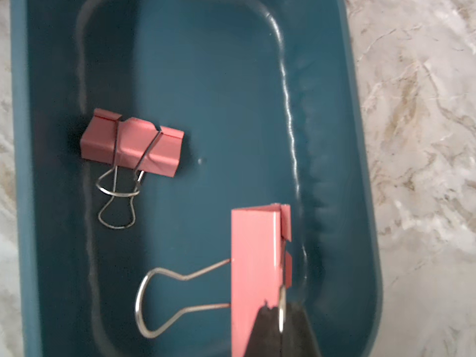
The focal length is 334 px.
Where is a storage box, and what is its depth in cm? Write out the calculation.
Position in the image: (46, 69)
Endpoints: (16, 163), (364, 149)
Size in pixels = √((364 − 16)² + (163 − 149)²) = 348 px
Physical size ≈ 16.4 cm
Distance from the camera = focal length × physical size ÷ size in pixels = 334 × 16.4 ÷ 348 = 15.7 cm
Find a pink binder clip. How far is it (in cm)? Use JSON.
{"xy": [256, 274], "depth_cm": 11.0}
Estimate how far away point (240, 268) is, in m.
0.114
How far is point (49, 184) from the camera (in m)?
0.145
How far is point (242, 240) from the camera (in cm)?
11.6
